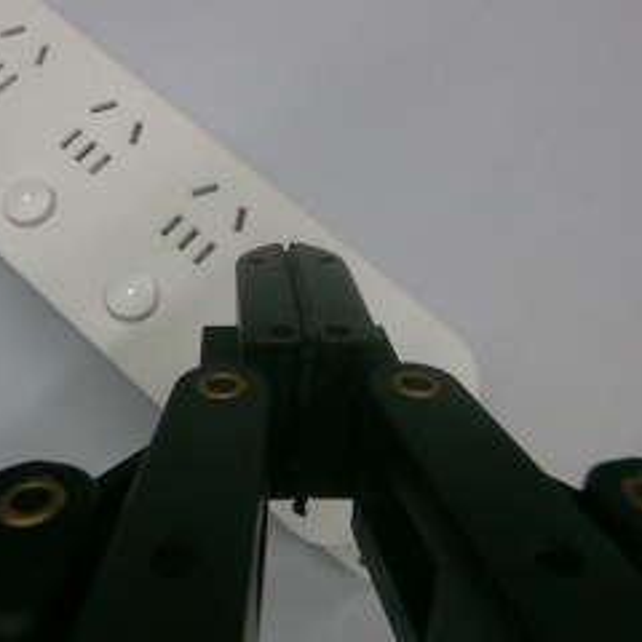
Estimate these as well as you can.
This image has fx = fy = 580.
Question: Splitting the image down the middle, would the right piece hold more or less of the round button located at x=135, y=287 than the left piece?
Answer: less

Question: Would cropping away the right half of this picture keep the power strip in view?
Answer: yes

